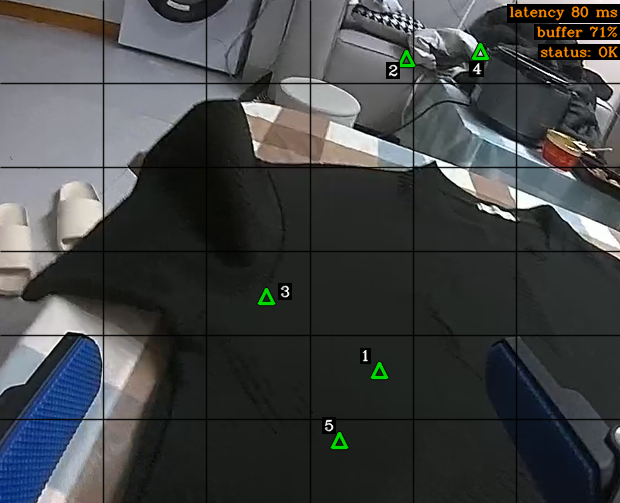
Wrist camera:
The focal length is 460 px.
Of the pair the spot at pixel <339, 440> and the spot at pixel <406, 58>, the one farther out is the spot at pixel <406, 58>.
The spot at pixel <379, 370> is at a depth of 11.7 inches.
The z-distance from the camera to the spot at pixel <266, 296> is 12.6 inches.
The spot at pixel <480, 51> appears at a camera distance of 66.7 inches.
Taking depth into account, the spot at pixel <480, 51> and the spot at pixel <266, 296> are 70.0 inches apart.
